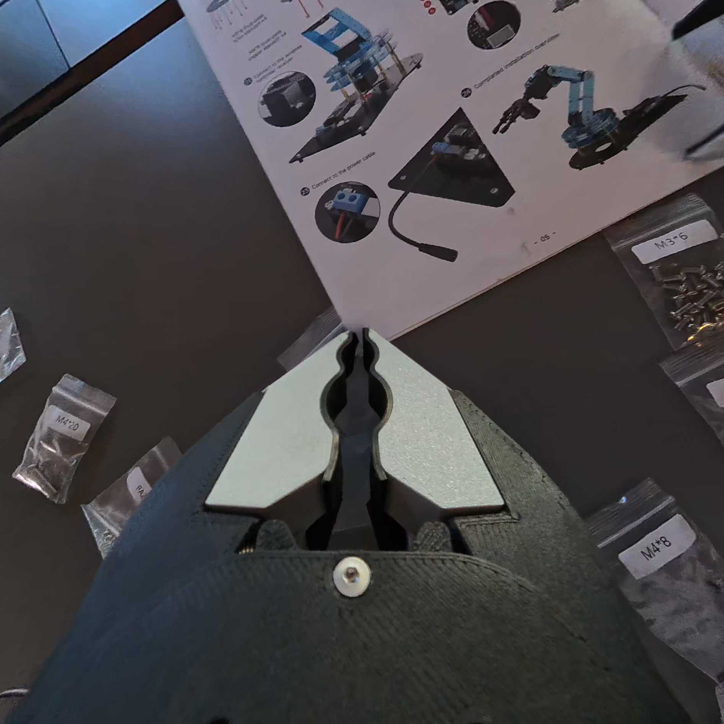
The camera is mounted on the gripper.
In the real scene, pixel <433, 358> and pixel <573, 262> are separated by 3.1 inches, point to point.
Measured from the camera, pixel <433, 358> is 5.8 inches away.
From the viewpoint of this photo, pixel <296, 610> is 1.8 inches away.
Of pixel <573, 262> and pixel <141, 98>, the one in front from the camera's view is pixel <573, 262>.
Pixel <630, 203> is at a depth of 5.6 inches.
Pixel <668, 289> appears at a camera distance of 5.4 inches.
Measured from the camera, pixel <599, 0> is 6.1 inches away.
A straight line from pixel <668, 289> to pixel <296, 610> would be 7.2 inches long.
